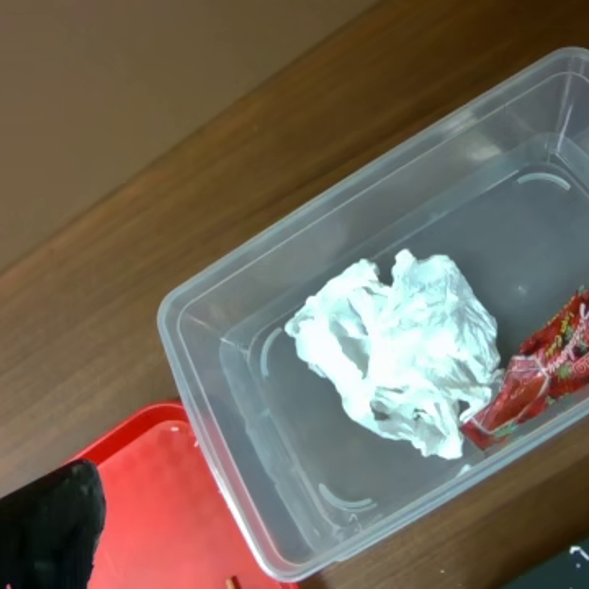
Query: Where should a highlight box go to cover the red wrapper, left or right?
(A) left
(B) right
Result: B
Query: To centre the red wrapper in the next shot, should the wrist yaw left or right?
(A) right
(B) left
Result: A
